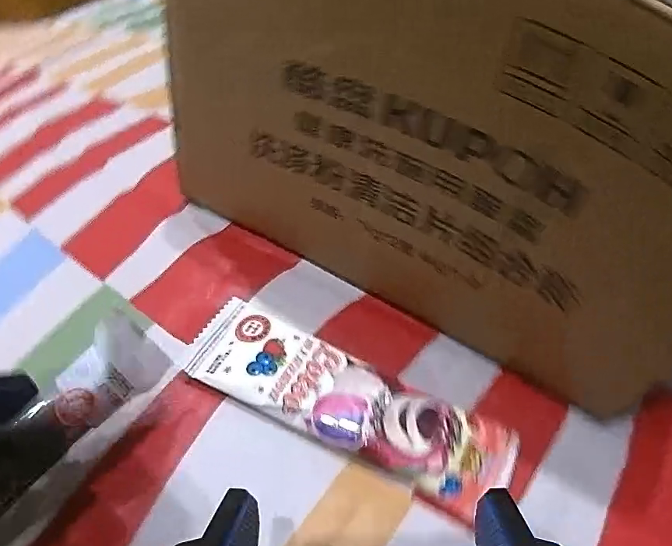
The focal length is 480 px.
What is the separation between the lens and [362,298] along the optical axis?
20.7 centimetres

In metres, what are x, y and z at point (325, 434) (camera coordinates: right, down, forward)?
(-0.004, 0.054, 0.155)

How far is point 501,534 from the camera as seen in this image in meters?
0.087

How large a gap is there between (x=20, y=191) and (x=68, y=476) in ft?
0.628

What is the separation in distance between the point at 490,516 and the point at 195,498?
0.098m

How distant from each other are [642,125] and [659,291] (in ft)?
0.175

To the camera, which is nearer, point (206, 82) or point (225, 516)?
point (225, 516)

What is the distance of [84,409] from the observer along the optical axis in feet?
0.424

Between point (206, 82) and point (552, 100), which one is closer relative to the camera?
point (552, 100)

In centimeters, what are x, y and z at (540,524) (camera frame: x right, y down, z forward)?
(7.4, 8.8, 14.4)

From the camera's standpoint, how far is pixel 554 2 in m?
0.095

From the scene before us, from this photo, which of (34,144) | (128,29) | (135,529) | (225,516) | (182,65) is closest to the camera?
(225,516)

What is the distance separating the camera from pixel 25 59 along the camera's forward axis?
0.413 metres

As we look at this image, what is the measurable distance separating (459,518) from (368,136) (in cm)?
13.2

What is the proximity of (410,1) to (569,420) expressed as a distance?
0.165m

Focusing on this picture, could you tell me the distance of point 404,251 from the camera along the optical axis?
179mm

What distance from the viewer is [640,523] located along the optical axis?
0.143 metres

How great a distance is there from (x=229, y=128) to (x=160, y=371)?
100 mm

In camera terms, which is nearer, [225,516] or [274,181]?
[225,516]

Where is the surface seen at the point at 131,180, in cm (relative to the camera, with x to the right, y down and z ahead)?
(-11.6, -5.7, 25.5)

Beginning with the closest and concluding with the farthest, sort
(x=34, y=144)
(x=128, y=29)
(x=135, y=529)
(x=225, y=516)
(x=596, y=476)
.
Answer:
(x=225, y=516) < (x=135, y=529) < (x=596, y=476) < (x=34, y=144) < (x=128, y=29)

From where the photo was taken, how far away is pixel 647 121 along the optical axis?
9.8 cm

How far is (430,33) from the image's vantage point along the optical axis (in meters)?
0.120
